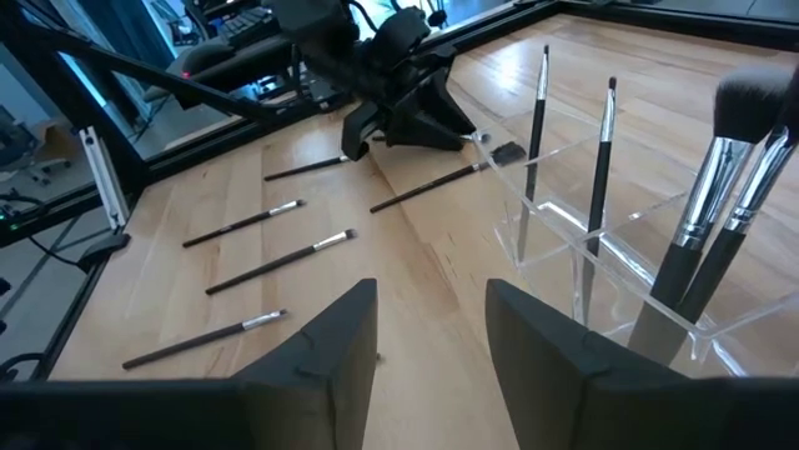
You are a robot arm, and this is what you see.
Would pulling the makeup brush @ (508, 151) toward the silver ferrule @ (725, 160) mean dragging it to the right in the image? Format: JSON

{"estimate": "yes"}

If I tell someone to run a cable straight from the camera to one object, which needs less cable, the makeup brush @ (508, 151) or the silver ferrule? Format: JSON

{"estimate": "the silver ferrule"}

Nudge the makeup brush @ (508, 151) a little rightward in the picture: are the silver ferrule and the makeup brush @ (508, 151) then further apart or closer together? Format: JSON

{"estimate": "closer together"}

